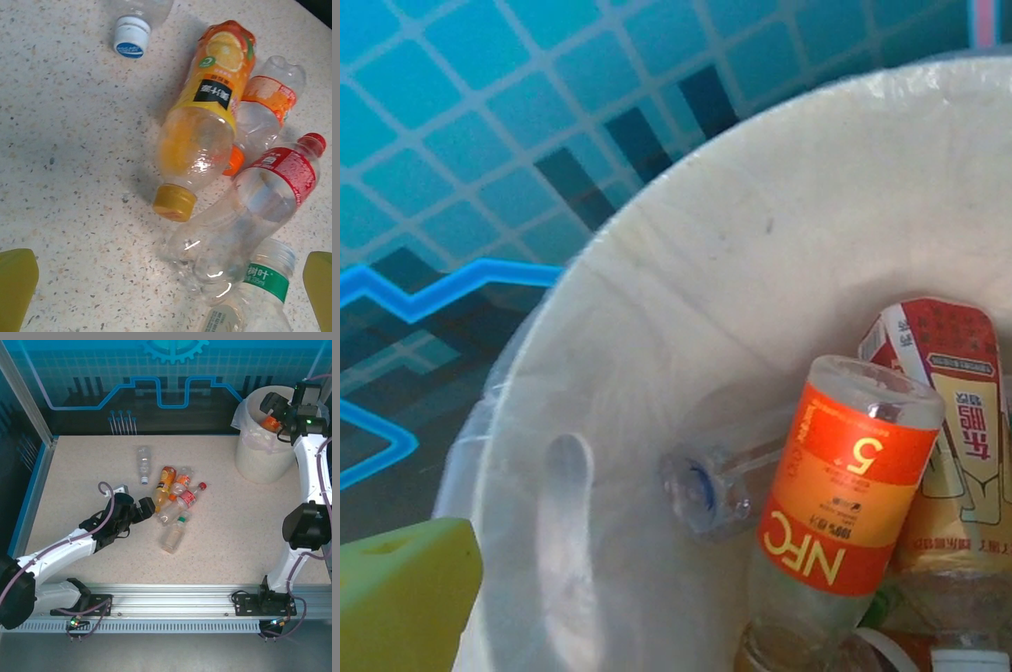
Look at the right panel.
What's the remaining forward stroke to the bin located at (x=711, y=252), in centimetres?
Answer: Around 17.7 centimetres to go.
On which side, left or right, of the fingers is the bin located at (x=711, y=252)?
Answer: Left.
